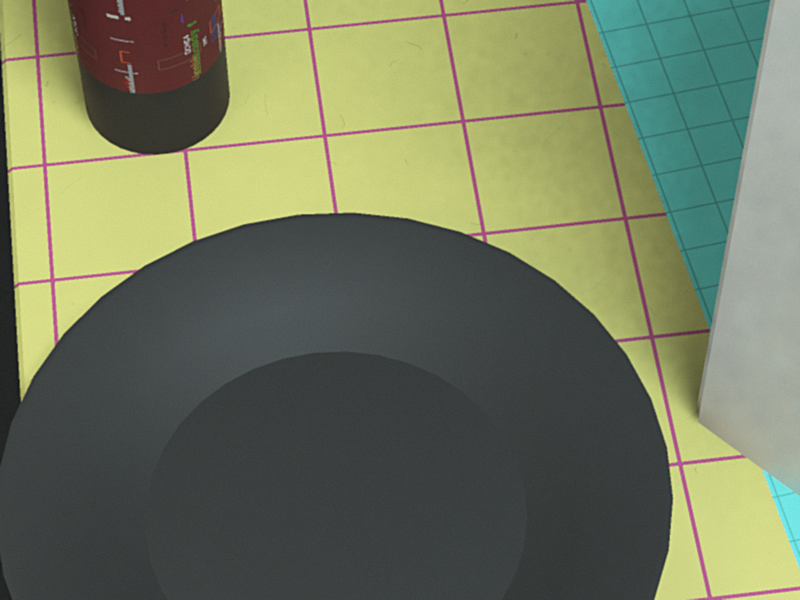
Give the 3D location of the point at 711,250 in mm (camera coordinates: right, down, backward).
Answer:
(124, -20, -1012)

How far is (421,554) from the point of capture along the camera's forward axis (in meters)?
0.932

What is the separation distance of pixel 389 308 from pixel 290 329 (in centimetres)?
3.9

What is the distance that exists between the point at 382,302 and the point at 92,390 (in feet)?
0.385

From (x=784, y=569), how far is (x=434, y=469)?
0.440 feet

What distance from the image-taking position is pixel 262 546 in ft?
3.063

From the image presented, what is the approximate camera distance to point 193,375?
3.188 ft

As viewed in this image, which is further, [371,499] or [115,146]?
[115,146]

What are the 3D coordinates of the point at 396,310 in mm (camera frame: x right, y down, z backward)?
(-1, 4, -985)

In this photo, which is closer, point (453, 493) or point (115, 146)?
point (453, 493)

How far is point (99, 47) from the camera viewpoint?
0.991 metres

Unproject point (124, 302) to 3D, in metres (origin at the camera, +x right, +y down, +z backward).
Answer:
(-0.105, 0.001, -0.973)

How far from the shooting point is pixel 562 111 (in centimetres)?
105.2

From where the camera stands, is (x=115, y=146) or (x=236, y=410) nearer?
(x=236, y=410)

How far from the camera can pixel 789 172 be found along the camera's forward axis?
81.8cm

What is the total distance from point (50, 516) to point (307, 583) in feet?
0.317

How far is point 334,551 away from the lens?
36.71 inches

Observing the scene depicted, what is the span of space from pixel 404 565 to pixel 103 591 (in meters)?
0.109

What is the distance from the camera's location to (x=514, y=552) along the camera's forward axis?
93.2cm

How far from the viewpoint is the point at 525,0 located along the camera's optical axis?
1086 mm

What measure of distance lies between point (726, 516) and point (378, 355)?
0.147 meters
